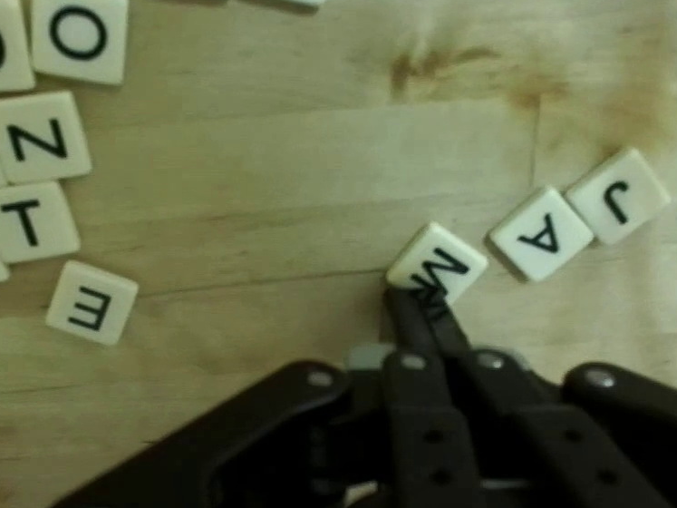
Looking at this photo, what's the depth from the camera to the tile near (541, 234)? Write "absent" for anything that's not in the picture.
169 mm.
